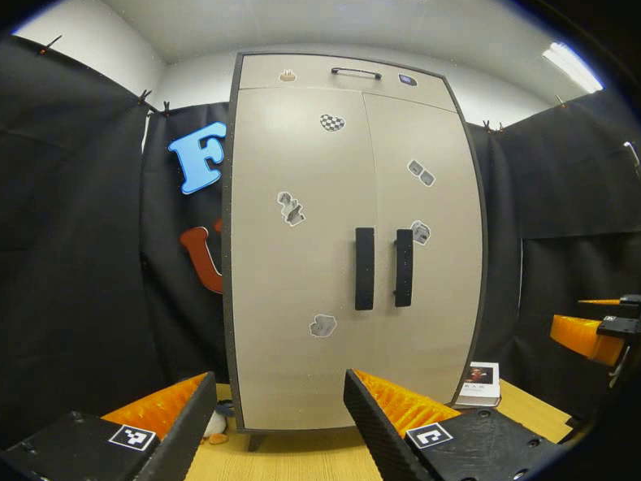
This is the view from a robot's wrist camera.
1. distance from the surface at [429, 338] to the tall flat cabinet at [350, 241]? Give it in centimetres.
26.2
2. Need to know the nearer one: the tall flat cabinet at [350, 241] or the surface at [213, 87].
tall flat cabinet at [350, 241]
3. the surface at [283, 374] further from lens than the surface at [207, 102]
Return a boolean.
false
